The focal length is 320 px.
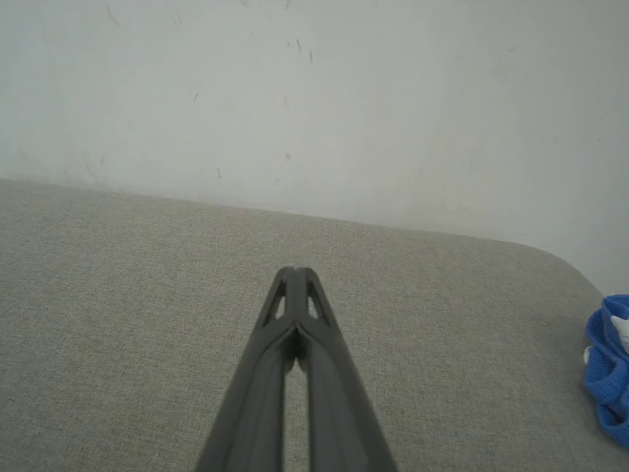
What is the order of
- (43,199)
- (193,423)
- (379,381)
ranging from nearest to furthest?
(193,423) → (379,381) → (43,199)

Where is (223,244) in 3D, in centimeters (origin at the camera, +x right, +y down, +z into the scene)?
(-10.9, 1.0, 37.7)

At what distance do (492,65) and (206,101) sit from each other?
16.53 inches

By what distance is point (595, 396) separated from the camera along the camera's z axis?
25.3 centimetres

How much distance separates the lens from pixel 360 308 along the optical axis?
0.32 m

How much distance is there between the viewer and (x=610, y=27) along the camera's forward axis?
40.6 centimetres

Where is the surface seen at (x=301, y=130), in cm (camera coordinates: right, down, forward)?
(-2.3, -17.0, 52.5)

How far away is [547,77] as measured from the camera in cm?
44.9

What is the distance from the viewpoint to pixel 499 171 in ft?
1.75

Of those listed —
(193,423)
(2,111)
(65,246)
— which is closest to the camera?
(193,423)

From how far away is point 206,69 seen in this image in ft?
1.58

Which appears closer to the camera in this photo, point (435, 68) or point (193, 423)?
point (193, 423)

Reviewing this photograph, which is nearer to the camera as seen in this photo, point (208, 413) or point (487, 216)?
point (208, 413)

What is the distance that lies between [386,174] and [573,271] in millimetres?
300

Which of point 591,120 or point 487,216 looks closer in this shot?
point 591,120

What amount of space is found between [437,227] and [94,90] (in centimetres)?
64.1

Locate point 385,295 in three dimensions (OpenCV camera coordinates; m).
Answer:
(0.071, 0.061, 0.335)

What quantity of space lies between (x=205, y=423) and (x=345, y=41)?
1.545 feet

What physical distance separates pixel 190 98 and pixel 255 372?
54.3 centimetres

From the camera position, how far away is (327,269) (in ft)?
1.18

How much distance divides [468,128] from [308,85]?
0.819ft

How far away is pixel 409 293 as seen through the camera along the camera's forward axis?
0.34 m

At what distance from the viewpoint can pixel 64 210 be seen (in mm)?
407
